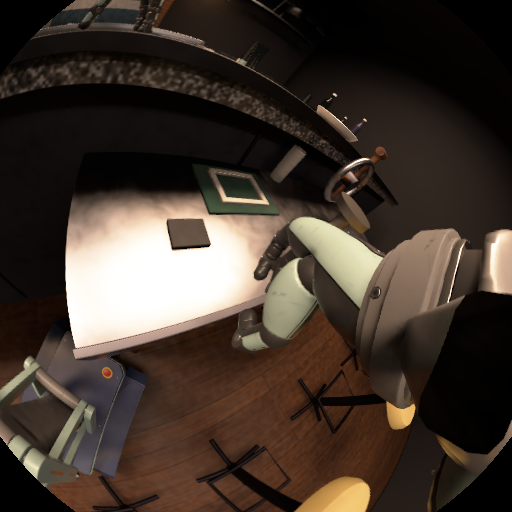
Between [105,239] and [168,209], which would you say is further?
[168,209]

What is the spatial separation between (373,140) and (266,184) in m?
2.737

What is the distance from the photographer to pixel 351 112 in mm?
2126

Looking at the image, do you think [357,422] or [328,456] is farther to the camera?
[357,422]

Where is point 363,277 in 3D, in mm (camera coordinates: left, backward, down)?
(-38, -59, 8)

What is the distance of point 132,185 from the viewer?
24.9 centimetres

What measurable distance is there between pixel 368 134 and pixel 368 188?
191.2cm

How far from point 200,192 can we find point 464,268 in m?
0.359

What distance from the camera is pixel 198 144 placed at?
37.8cm

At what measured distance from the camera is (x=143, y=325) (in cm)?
17.4

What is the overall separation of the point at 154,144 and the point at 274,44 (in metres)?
3.767

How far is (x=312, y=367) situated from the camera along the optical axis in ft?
4.183

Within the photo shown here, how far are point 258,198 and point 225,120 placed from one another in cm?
20.2

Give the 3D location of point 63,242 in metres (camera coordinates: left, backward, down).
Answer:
(0.607, -0.371, -0.043)

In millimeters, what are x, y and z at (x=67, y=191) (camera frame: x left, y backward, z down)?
(448, -268, -153)

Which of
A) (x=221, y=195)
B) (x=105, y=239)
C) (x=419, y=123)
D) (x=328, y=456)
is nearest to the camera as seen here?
(x=105, y=239)

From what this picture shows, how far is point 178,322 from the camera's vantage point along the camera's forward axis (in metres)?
0.199

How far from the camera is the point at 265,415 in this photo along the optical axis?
2.922 ft

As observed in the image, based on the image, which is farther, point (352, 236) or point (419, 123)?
point (419, 123)

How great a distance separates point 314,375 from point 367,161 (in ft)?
4.855

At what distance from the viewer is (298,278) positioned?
8.8 centimetres

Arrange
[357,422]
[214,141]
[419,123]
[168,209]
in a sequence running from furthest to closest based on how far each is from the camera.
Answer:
[419,123], [357,422], [214,141], [168,209]

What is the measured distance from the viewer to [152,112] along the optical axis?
25.0cm
